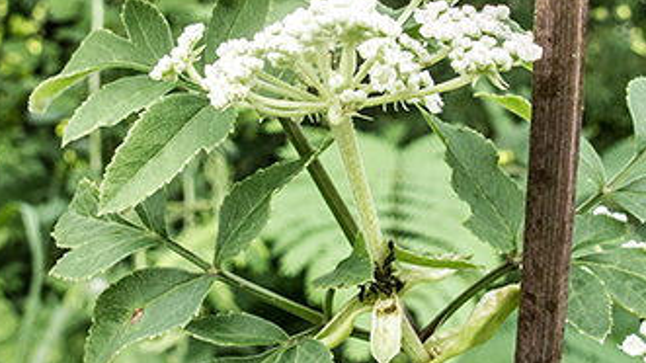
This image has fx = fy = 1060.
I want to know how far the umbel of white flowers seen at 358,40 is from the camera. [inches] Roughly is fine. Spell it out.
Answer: Twelve inches
